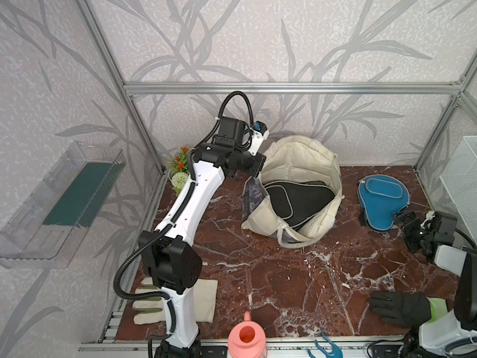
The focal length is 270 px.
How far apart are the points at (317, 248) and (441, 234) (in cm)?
39.5
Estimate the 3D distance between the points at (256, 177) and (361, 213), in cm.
51.4
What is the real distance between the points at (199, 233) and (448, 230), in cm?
81.3
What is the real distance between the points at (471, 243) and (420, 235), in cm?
14.2
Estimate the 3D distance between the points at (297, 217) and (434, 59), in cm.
70.1
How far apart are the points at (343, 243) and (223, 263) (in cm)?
43.2
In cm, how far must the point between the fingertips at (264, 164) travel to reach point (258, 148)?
10.7
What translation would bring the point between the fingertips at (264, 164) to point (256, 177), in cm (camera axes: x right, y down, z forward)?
-1.7, 4.6, -10.1
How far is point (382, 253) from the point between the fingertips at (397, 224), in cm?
11.7
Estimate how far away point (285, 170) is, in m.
1.05
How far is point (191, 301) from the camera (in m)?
0.61
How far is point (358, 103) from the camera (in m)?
1.04
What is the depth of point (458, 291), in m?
0.50
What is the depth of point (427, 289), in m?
0.89
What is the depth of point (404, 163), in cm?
126.7
